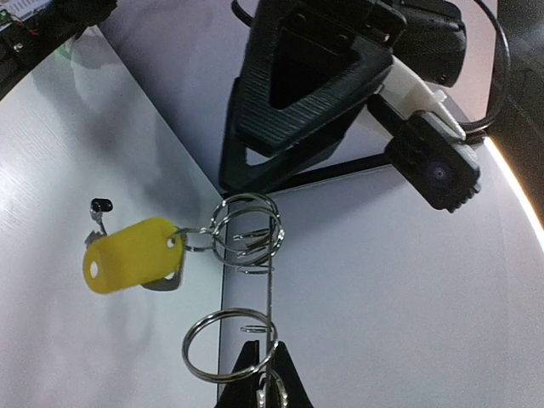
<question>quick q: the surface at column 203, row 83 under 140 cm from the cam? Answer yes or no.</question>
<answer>Yes.</answer>
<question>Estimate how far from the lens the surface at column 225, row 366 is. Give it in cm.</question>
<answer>69.4 cm.</answer>
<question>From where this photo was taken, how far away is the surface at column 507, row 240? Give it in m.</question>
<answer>0.618 m.</answer>
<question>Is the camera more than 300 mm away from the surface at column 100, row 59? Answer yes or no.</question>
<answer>Yes.</answer>
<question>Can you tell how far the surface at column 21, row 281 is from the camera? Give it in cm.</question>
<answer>27.0 cm.</answer>
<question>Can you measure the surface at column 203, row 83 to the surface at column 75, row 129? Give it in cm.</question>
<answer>36.8 cm.</answer>
